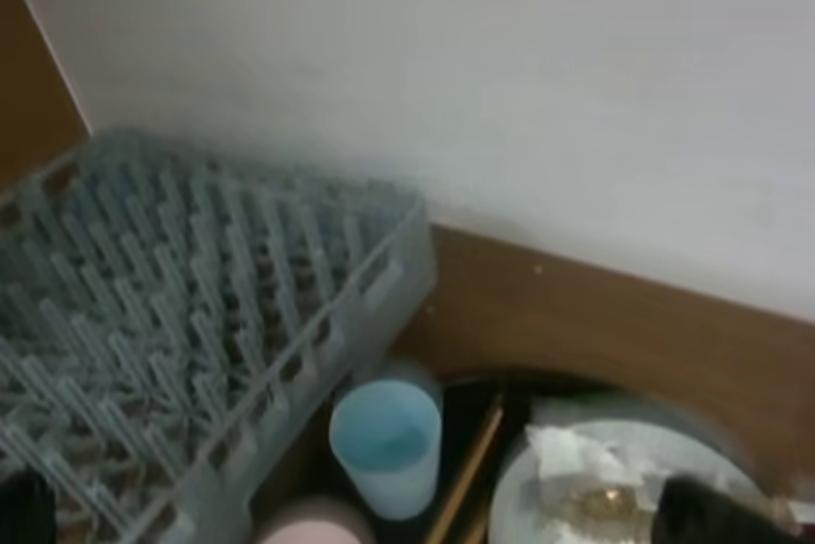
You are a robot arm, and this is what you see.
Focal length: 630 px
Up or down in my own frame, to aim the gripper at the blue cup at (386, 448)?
Down.
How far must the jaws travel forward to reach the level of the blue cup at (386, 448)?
28.3 centimeters.
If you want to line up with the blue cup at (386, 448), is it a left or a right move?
Right.
